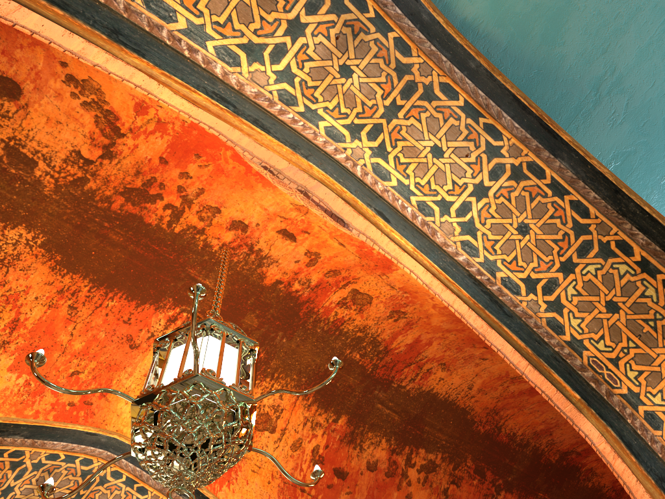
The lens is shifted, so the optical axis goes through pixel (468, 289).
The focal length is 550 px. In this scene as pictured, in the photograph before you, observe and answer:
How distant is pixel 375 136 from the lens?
318 cm

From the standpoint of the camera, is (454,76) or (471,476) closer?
(454,76)

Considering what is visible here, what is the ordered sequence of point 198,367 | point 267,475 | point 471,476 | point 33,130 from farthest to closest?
point 471,476 → point 267,475 → point 33,130 → point 198,367

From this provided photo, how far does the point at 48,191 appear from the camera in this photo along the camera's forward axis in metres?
3.54

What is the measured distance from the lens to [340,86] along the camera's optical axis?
2964 millimetres

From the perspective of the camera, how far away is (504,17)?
3.18 metres

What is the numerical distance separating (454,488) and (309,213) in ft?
10.3

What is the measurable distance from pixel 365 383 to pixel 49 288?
2.39 meters

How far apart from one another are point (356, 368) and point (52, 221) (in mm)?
2409

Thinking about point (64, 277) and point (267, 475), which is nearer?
point (64, 277)

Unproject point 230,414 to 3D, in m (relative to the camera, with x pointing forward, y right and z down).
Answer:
(2.29, -0.97, 0.52)

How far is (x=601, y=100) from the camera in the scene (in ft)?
11.8

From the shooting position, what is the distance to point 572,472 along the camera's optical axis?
636cm

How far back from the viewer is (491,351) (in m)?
4.89

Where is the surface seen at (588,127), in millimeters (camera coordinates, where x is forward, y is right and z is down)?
(3642, 790, -1067)

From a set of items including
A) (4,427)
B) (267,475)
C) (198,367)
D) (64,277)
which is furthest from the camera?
(267,475)

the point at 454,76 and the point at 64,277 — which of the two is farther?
the point at 64,277

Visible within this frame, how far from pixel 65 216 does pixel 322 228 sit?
163cm

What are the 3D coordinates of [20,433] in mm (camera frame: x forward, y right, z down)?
(3179, -2545, 830)

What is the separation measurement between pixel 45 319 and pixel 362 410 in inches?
94.6

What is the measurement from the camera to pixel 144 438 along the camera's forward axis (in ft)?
6.83

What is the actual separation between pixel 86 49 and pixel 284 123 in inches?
36.3

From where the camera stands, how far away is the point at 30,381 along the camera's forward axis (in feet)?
10.8
